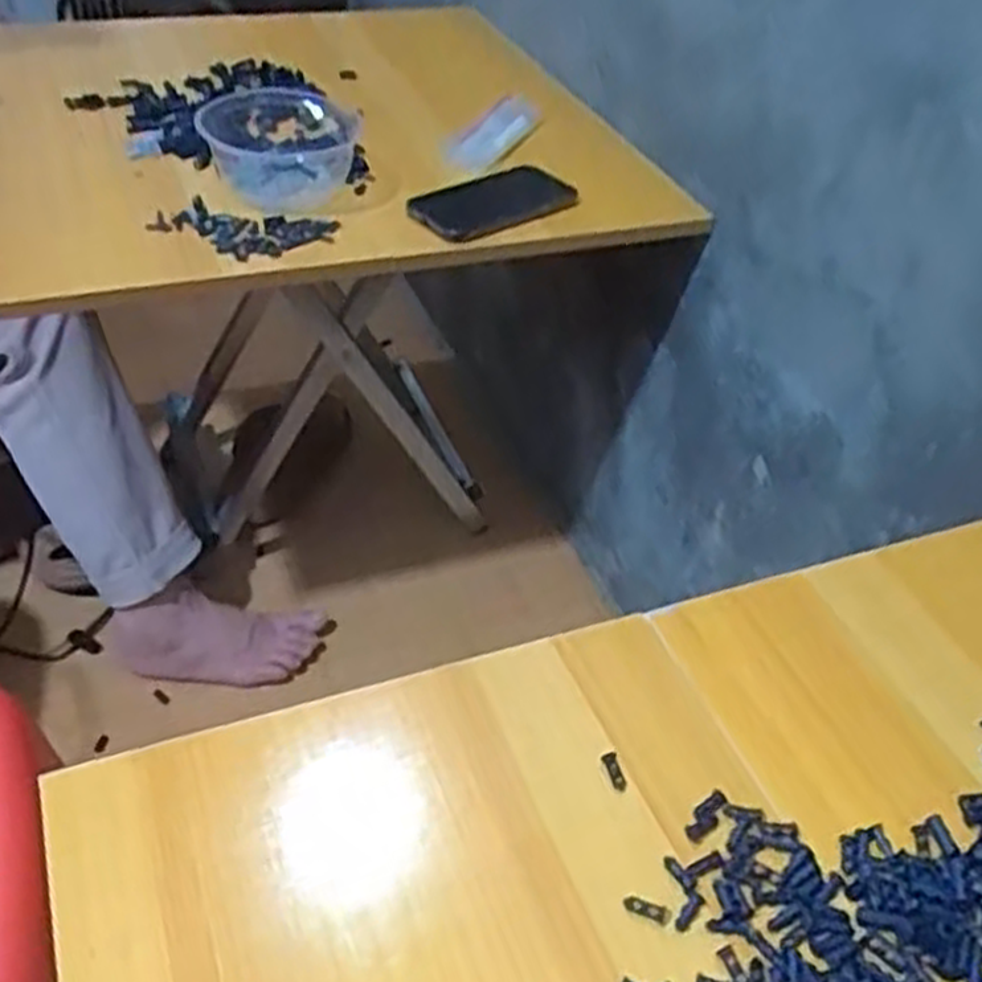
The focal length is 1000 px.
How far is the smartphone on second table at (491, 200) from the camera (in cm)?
86.9
